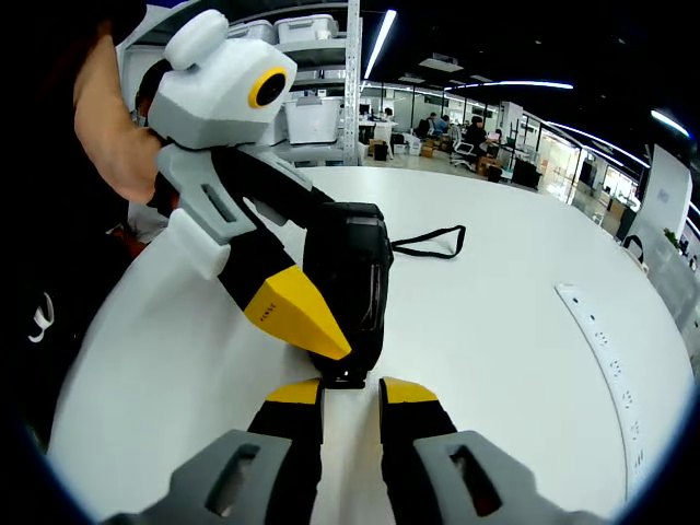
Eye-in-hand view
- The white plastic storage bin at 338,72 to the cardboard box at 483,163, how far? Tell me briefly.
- Straight line: 3.11 m.
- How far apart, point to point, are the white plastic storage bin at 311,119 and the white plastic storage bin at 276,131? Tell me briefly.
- 0.24 m or so.
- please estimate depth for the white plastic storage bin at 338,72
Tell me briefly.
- 1.51 m, roughly.
